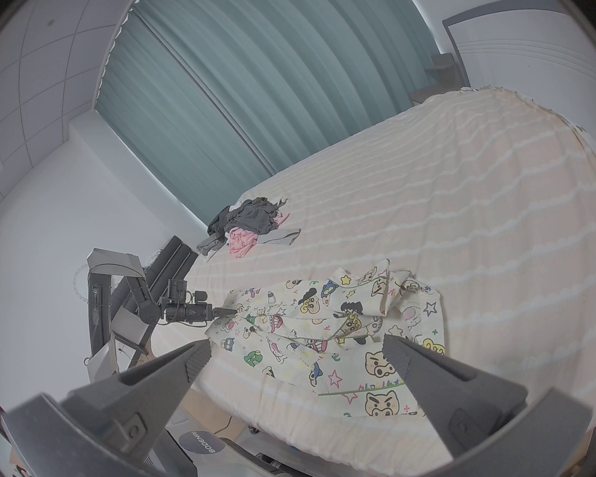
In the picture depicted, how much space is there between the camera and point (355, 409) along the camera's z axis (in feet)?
0.631

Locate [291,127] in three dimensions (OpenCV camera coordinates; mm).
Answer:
(-48, -947, 1451)

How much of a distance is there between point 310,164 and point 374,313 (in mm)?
1113

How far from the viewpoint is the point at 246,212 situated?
0.820 metres

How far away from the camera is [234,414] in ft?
0.998

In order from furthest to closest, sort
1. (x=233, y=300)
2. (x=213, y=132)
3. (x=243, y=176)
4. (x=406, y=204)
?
1. (x=243, y=176)
2. (x=213, y=132)
3. (x=233, y=300)
4. (x=406, y=204)

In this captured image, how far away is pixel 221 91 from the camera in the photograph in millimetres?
1294

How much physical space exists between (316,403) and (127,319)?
2718 millimetres

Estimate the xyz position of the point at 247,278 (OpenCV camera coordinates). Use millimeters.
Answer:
(-178, 142, 630)

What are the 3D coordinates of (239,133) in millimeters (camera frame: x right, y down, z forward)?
(-541, -1002, 1571)

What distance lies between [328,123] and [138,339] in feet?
10.731

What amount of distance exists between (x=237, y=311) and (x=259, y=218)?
1.401 ft

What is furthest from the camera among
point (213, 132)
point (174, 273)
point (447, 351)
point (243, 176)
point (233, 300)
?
point (174, 273)

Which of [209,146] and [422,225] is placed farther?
[209,146]

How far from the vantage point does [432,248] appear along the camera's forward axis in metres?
0.313

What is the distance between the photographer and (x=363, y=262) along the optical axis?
399mm

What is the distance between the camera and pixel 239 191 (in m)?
2.087

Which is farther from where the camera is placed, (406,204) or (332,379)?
(406,204)

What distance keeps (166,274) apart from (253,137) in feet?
6.543

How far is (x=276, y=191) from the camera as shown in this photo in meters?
1.145

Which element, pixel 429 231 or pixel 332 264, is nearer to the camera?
pixel 429 231

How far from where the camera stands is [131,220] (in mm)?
1916

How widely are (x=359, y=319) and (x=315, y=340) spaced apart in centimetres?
9.7
